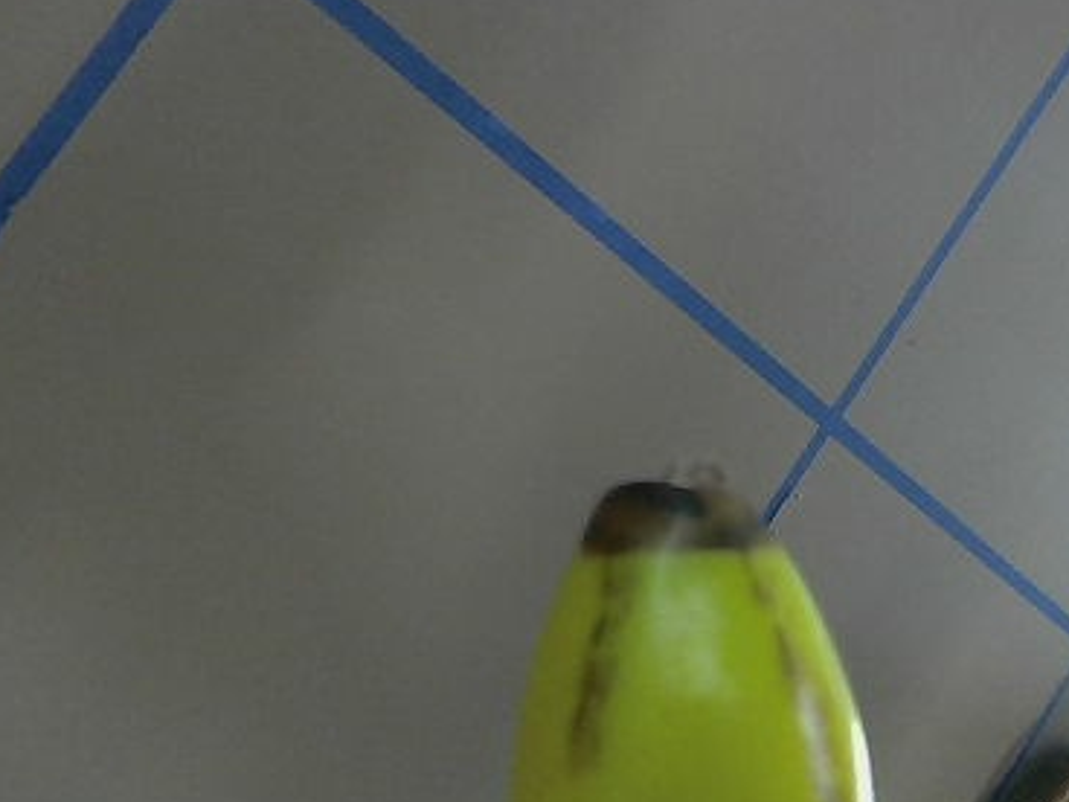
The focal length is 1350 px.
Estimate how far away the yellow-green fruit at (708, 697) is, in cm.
12.2
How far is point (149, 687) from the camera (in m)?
0.457
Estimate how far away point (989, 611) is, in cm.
81.3
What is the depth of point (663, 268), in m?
0.545
